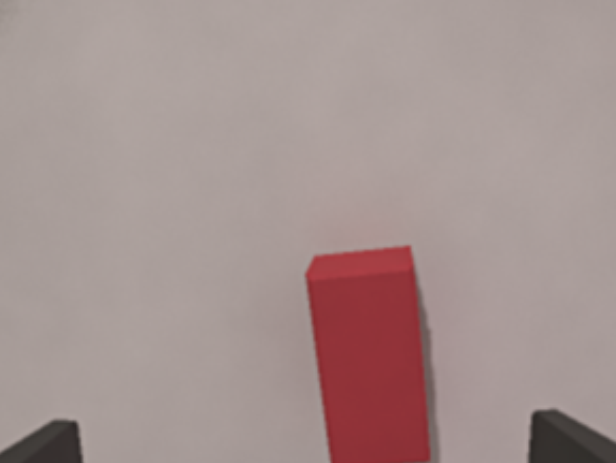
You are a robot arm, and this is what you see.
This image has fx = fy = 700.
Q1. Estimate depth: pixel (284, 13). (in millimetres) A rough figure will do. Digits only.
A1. 168

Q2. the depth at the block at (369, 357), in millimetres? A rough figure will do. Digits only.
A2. 156

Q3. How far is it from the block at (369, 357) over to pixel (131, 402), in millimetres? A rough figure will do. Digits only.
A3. 75

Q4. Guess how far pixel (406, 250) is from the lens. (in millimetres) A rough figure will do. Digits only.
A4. 167

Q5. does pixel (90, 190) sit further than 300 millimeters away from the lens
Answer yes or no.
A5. No

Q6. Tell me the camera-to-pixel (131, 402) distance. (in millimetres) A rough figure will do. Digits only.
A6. 190

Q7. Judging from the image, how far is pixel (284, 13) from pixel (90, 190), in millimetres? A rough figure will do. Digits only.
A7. 69

